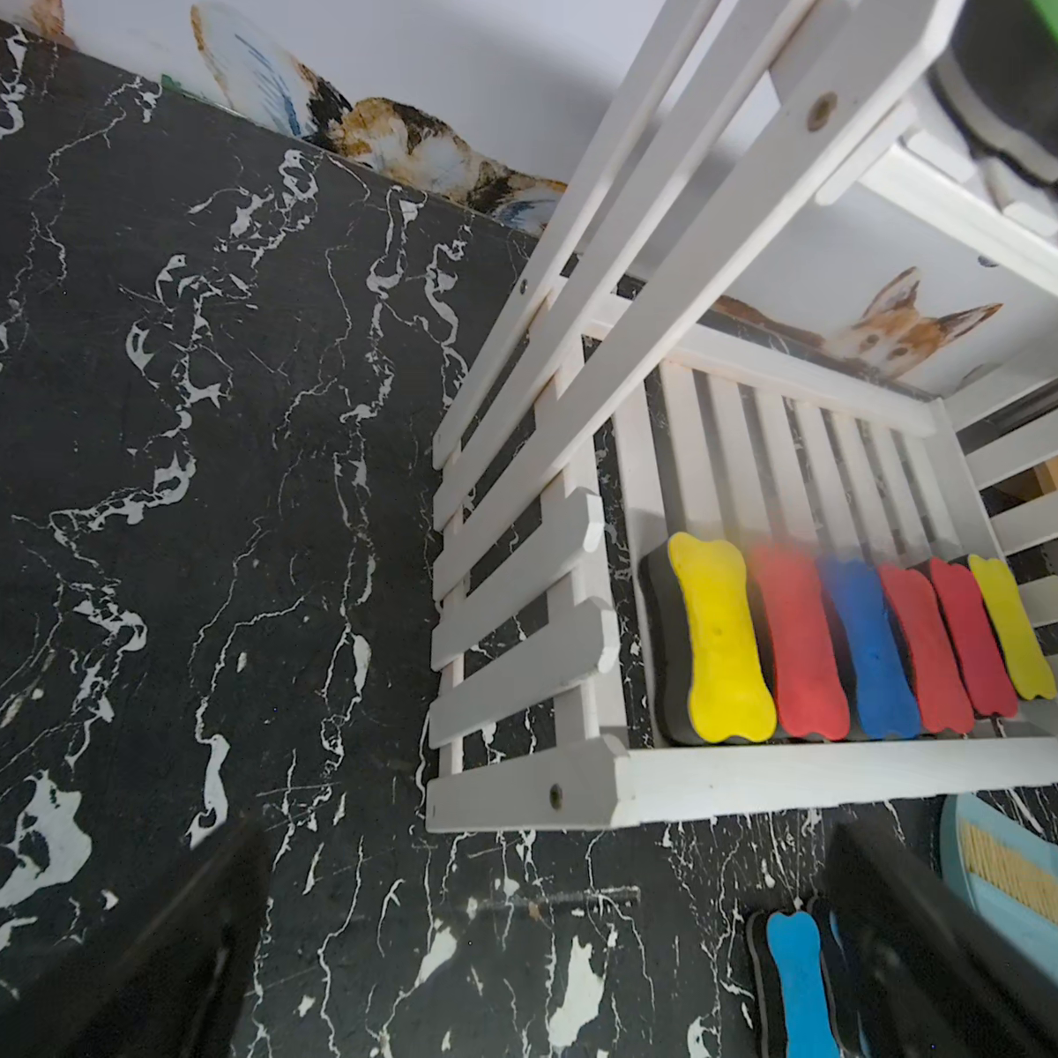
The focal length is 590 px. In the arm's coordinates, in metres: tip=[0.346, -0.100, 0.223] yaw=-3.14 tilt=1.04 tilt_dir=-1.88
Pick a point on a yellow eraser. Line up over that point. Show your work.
Yellow eraser: pixel (1025, 663)
Where the gripper would land: (332, 856)
Gap right in the image ≈ 0.285 m
Gap up in the image ≈ 0.077 m
Image right, in the arm's axes = (cos(yaw), sin(yaw)) = (cos(-3.14), sin(-3.14)) = (-1.000, -0.002)
Image up, in the arm's axes = (-sin(yaw), cos(yaw)) = (0.002, -1.000)
Move = gap right * image right + gap up * image up = 0.285 * (-1.000, -0.002) + 0.077 * (0.002, -1.000) = (-0.285, -0.078) m
New position = tip + move = (0.346, -0.100) + (-0.285, -0.078) = (0.061, -0.178) m
Length of the move = sqrt((-0.285)^2 + (-0.078)^2) = 0.295 m
Lined up already (within 0.02 m)? 0.295 >= 0.02, so no
